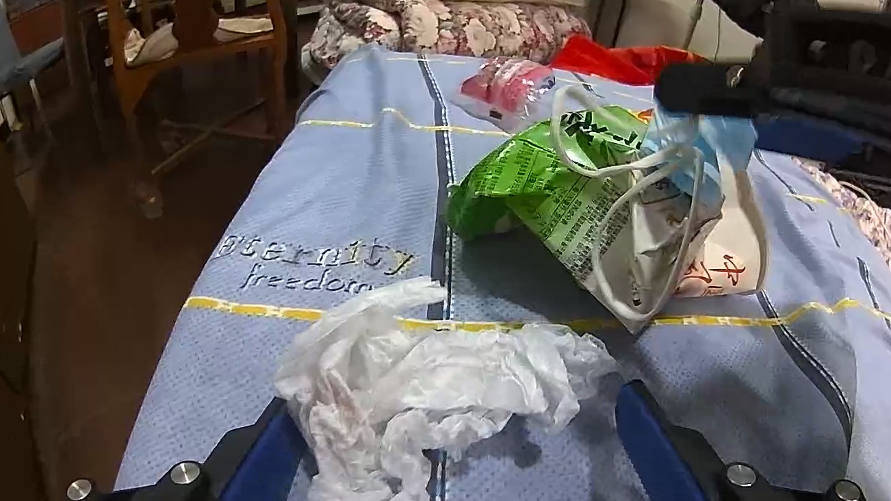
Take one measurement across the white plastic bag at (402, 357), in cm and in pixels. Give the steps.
Real span ≈ 5.5 cm
Opposite edges: (361, 295), (465, 450)
Apparent span = √((465 - 361)² + (450 - 295)²) = 187 px
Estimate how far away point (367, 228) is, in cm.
18.1
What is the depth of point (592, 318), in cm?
15.9
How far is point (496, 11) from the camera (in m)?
0.950
